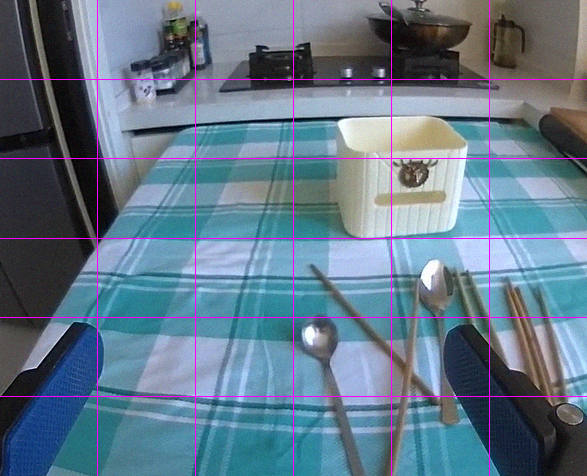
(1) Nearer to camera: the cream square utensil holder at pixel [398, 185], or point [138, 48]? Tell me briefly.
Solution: Looks like the cream square utensil holder at pixel [398, 185].
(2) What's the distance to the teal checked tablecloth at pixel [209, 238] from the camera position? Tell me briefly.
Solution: The teal checked tablecloth at pixel [209, 238] sits about 54.9 centimetres away.
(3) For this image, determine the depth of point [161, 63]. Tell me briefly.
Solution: I'd estimate 96.7 centimetres.
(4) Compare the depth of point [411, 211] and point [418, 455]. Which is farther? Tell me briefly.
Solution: Point [411, 211] sits farther back.
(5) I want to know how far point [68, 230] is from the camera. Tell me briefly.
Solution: Maybe 104.1 centimetres.
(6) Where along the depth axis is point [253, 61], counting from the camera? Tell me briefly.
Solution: Estimated at 106.1 centimetres.
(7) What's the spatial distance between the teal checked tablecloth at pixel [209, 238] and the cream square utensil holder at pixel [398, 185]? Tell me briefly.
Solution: ~26.1 centimetres
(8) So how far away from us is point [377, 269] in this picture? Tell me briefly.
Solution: Approximately 48.3 centimetres.
